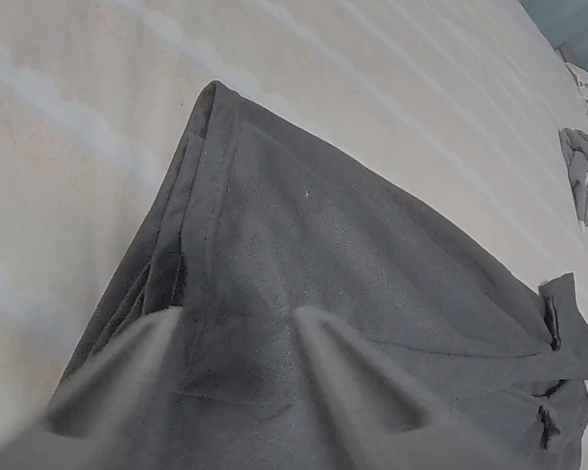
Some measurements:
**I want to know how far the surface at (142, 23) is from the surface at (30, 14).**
~6.1 cm

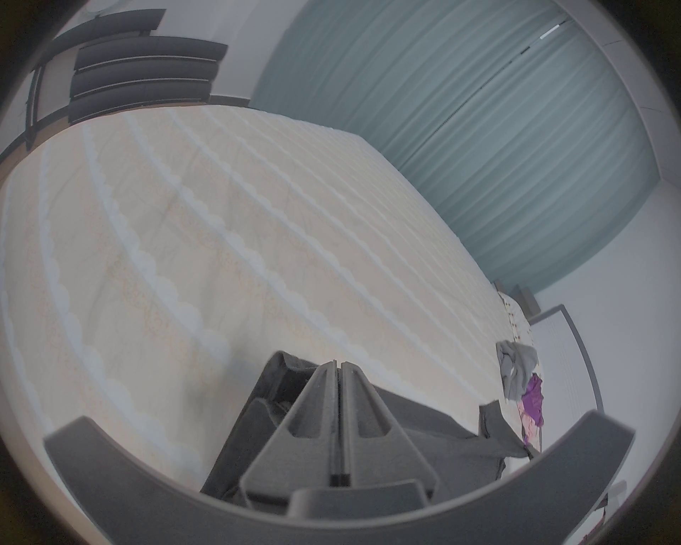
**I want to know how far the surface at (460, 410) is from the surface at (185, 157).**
~56.1 cm

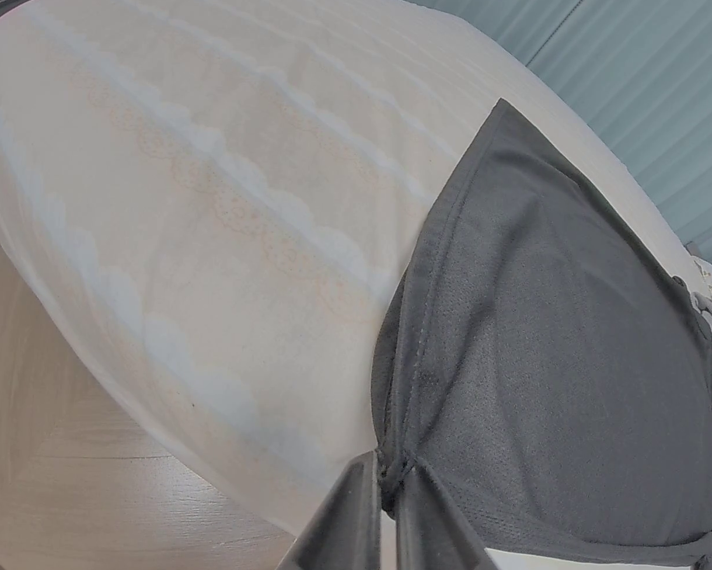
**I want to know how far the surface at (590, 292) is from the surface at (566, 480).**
~15.7 cm

